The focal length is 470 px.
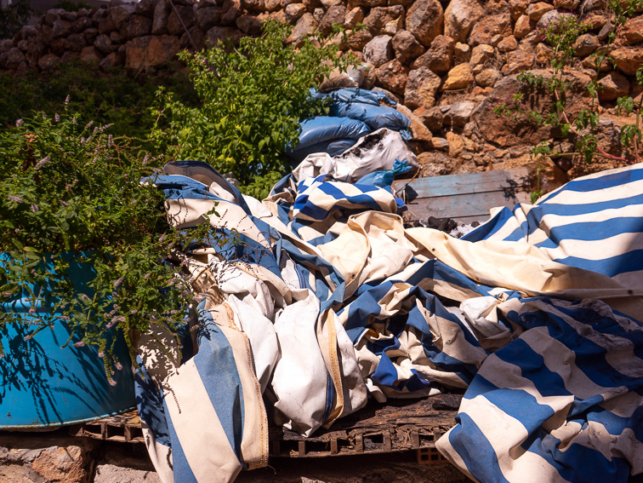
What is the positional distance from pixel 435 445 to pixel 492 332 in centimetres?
58

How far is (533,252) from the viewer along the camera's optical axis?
2.34 meters

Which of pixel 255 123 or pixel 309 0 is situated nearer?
pixel 255 123

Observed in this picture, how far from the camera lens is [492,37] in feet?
12.3

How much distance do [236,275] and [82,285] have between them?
55 cm

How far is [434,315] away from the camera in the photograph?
1936mm

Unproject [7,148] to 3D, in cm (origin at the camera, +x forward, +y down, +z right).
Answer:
(141, -28, -96)

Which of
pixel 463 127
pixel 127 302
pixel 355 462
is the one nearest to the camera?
pixel 127 302

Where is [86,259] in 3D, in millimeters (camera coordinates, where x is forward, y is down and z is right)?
(1445, 56, -735)

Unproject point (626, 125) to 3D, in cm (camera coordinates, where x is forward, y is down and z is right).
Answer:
(313, -77, 202)

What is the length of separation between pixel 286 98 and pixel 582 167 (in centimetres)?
214

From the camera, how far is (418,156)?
3710 mm

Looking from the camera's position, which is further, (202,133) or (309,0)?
(309,0)

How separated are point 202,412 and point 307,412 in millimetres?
348

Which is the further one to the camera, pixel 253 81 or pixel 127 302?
pixel 253 81

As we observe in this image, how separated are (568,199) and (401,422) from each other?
1.63 meters

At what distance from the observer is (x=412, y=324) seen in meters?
1.91

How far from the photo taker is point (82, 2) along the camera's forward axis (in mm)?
7779

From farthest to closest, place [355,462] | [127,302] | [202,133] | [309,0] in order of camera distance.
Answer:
[309,0] → [202,133] → [355,462] → [127,302]

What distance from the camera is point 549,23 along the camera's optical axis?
3481mm

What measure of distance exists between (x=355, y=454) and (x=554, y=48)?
10.7ft

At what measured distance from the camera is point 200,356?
1521 millimetres

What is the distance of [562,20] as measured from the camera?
11.1 ft
